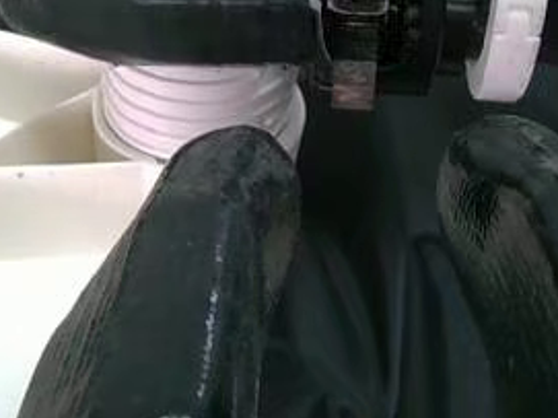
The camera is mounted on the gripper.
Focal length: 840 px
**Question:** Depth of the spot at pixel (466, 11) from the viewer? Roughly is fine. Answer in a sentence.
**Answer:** From the lens, the spot at pixel (466, 11) is about 15 centimeters away.

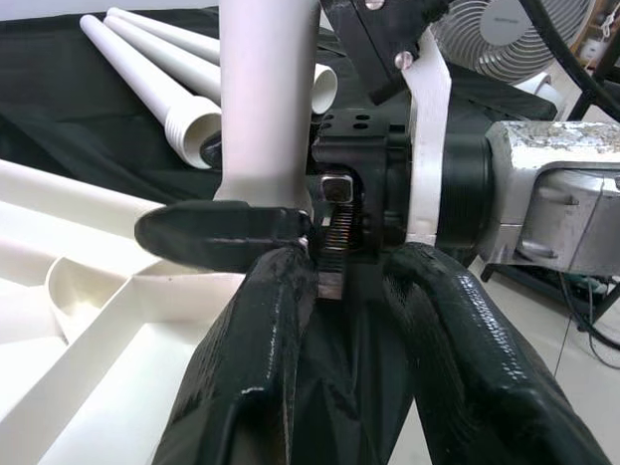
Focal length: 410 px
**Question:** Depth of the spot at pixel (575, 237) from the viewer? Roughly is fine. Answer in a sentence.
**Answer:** From the lens, the spot at pixel (575, 237) is about 12 centimeters away.

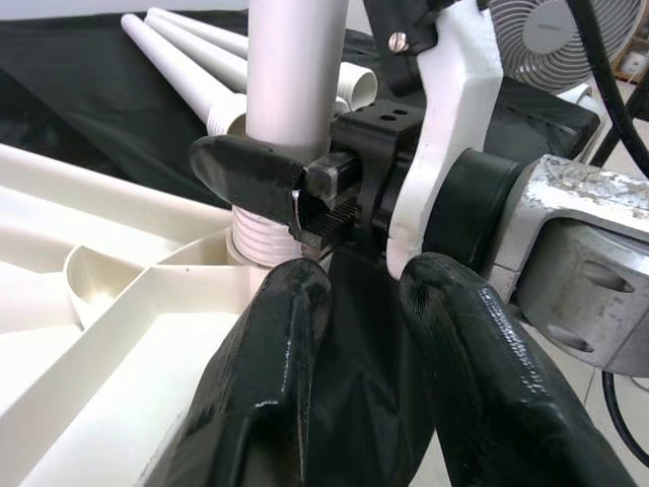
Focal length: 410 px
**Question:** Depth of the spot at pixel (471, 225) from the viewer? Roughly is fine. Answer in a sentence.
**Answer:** From the lens, the spot at pixel (471, 225) is about 11 centimeters away.

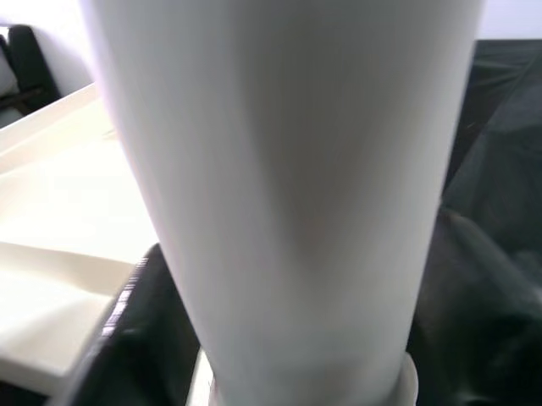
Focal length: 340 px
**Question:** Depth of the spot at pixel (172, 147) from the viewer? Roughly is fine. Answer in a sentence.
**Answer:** From the lens, the spot at pixel (172, 147) is about 5 centimeters away.

